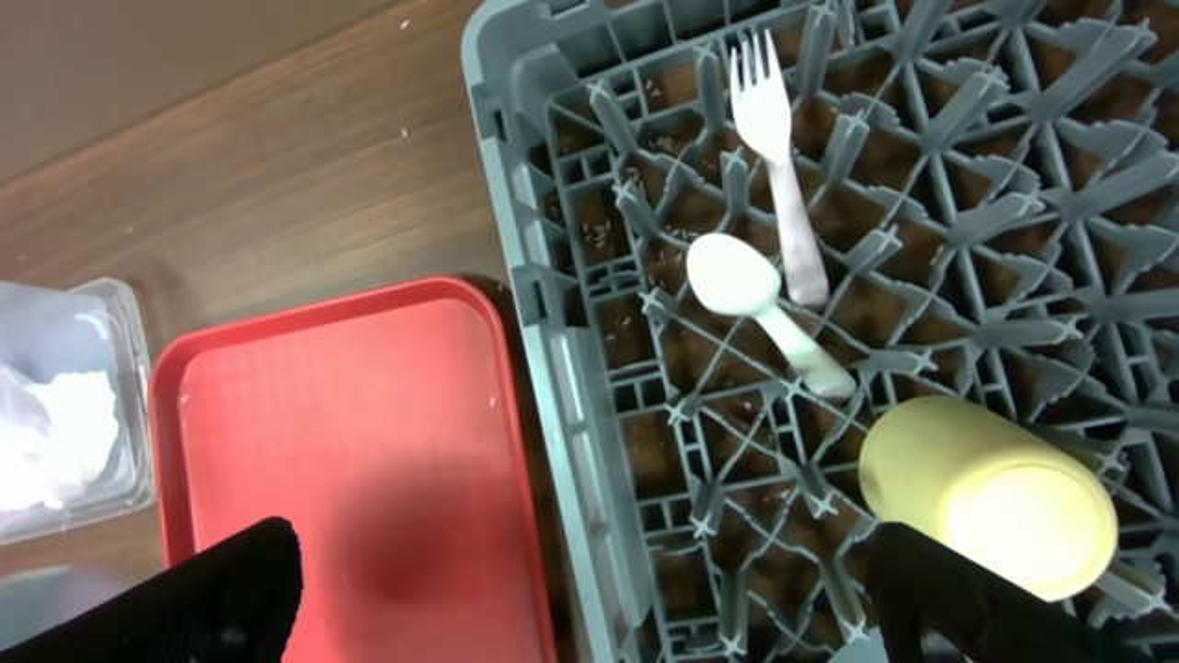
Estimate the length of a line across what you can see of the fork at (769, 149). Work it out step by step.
Physical span: about 13.6 cm
Opposite edges: (745, 36), (803, 305)
Span in the image = sqrt((803 - 745)^2 + (305 - 36)^2) = 275 px
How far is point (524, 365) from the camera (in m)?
0.38
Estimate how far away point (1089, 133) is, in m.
0.29
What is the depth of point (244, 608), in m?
0.08
